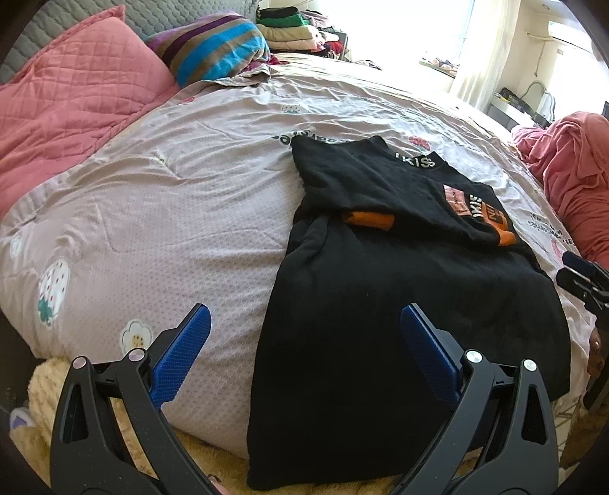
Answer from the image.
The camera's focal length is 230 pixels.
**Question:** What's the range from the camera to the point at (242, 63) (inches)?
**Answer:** 23.2 in

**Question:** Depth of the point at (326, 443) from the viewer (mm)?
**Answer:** 111 mm

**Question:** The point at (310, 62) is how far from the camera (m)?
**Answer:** 1.057 m

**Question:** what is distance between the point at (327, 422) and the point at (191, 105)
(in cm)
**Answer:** 59.4 cm

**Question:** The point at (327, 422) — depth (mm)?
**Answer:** 118 mm

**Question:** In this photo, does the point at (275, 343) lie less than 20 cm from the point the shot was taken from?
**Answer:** yes

